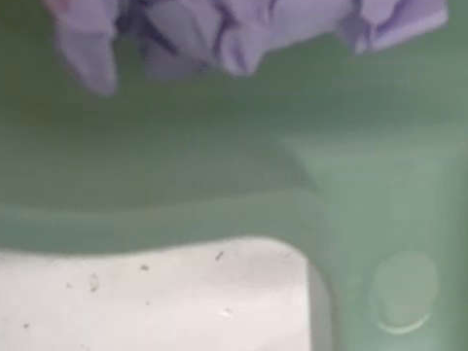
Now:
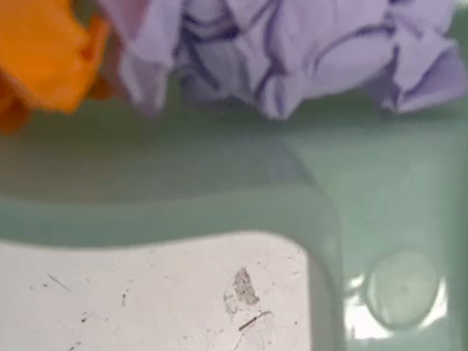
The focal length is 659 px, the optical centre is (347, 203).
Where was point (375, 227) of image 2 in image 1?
moved
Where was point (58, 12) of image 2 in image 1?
moved
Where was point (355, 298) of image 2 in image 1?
moved
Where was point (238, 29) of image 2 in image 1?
moved
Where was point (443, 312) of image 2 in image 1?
moved
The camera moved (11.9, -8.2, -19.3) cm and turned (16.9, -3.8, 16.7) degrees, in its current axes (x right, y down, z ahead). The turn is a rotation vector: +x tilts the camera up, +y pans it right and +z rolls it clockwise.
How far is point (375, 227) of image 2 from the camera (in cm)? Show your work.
In image 1: it moved, so can't triangulate
Depth by eye ≈ 7.9 cm
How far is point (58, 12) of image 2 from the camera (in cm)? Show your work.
In image 1: it moved, so can't triangulate
Depth by eye ≈ 8.1 cm
